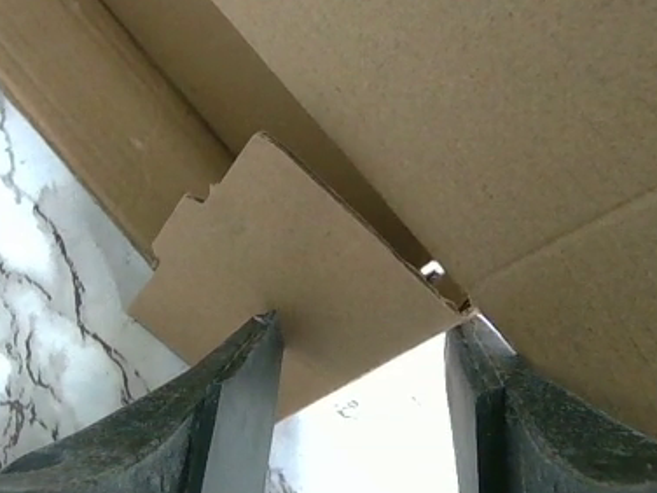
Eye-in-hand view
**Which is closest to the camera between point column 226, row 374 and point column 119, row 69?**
point column 226, row 374

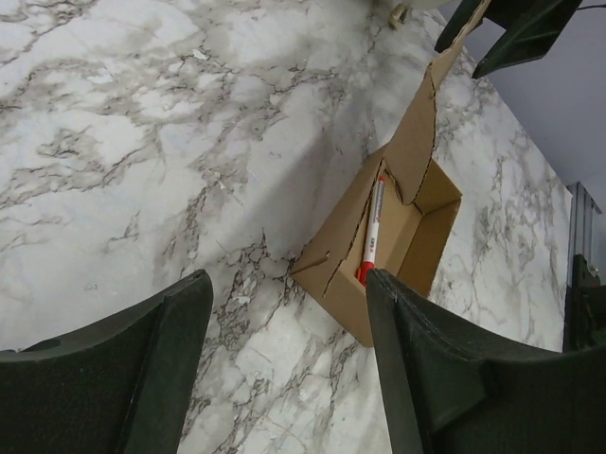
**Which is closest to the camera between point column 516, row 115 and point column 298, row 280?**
point column 298, row 280

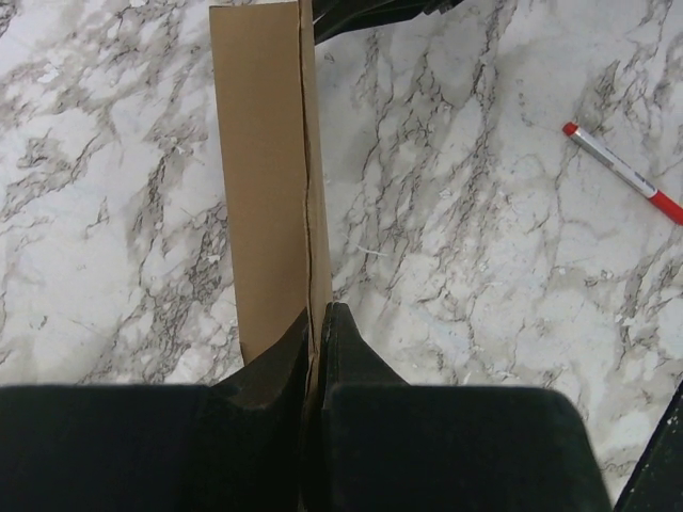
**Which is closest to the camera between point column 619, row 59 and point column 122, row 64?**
point column 122, row 64

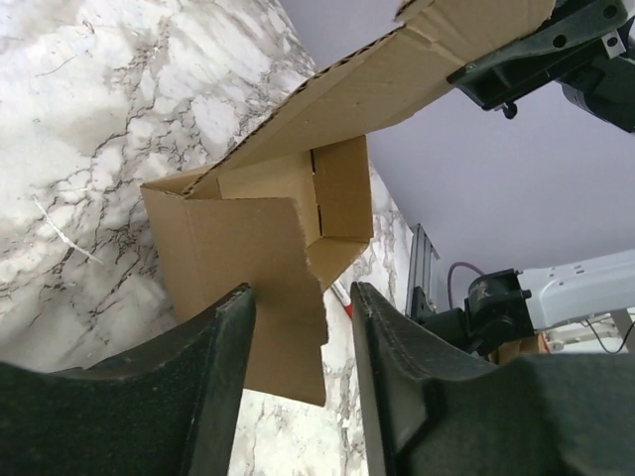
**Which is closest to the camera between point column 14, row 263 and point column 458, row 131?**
point column 14, row 263

